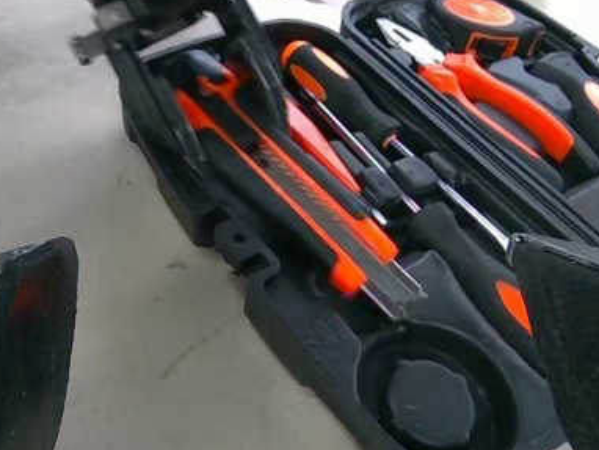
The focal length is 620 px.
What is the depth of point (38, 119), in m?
0.295
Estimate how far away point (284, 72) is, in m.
0.313
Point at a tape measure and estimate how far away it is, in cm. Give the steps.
Location: (483, 27)
Endpoints: (433, 11), (537, 45)
Span in pixels = sqrt((537 - 433)^2 + (45 - 11)^2) = 109 px
Physical span: about 6.3 cm
Depth = focal length * physical span / span in pixels = 620 * 6.3 / 109 = 35.8 cm
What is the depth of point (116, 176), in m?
0.277
